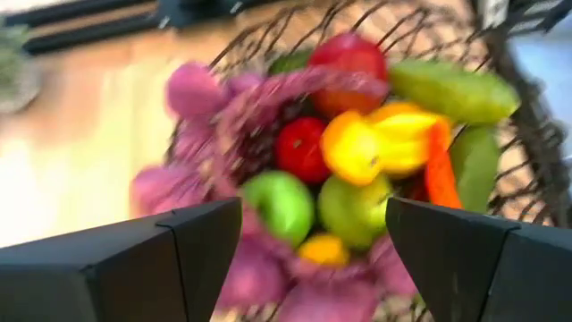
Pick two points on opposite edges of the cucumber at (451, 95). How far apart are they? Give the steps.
Physical span ~ 4.6 cm
Opposite edges: (446, 115), (459, 66)
Span in the image = sqrt((459 - 446)**2 + (115 - 66)**2) = 51 px
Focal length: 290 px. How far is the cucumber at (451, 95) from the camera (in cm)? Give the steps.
Distance = focal length * physical span / span in the image = 290 * 4.6 / 51 = 26.2 cm
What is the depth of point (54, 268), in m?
0.037
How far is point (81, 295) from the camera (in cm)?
3.8
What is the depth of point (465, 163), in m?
0.255
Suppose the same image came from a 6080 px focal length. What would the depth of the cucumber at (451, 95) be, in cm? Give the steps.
Distance = focal length * physical span / span in the image = 6080 * 4.6 / 51 = 548.4 cm
